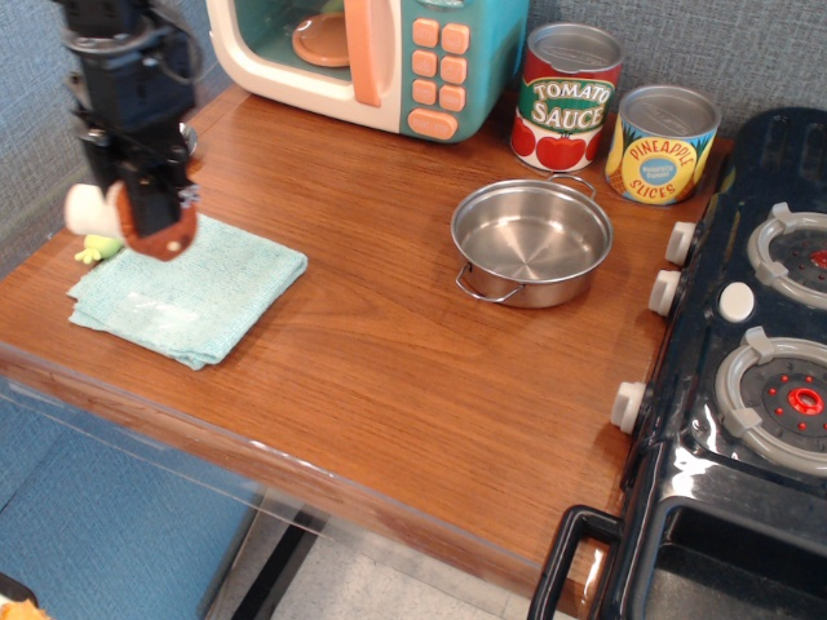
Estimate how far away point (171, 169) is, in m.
0.402
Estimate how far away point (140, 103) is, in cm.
39.0
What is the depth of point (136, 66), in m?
0.378
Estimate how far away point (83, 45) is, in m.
0.360
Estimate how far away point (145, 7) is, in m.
0.363
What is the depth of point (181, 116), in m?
0.405
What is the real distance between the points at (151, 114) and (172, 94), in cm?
1.5
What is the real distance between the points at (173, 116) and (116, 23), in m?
0.057
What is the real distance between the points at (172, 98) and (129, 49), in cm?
4.1
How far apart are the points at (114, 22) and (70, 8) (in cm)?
1.9
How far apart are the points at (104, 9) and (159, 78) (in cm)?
4.4
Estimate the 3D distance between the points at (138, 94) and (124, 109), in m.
0.010
